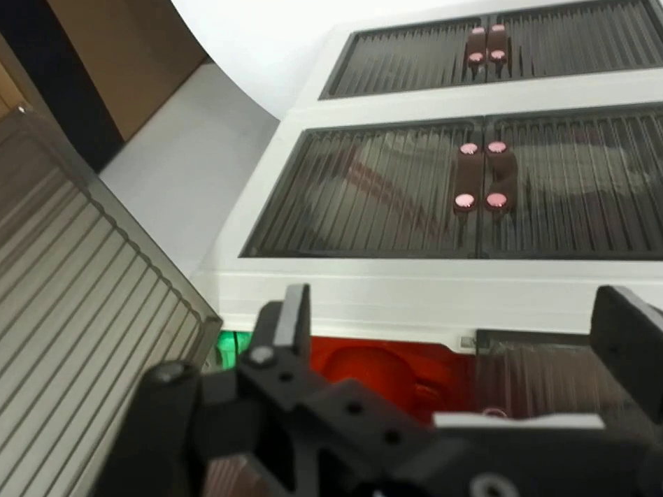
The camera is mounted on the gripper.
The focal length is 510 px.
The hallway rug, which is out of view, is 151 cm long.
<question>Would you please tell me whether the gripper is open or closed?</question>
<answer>It looks open.</answer>
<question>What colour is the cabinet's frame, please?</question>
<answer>The cabinet's frame is white.</answer>
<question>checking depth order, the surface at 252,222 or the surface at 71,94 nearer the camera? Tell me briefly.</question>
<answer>The surface at 252,222 is nearer the lens.</answer>
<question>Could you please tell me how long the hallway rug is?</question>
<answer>151 cm</answer>
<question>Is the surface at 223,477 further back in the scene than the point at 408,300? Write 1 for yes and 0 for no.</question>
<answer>1</answer>
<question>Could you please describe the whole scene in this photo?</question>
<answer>A white cabinet with ribbed, see-through doors is seen at a tilt, and one of its lower doors stands open on the left. Red and green things can be seen inside the open lower section. Dark gripper parts fill much of the bottom of the view.</answer>
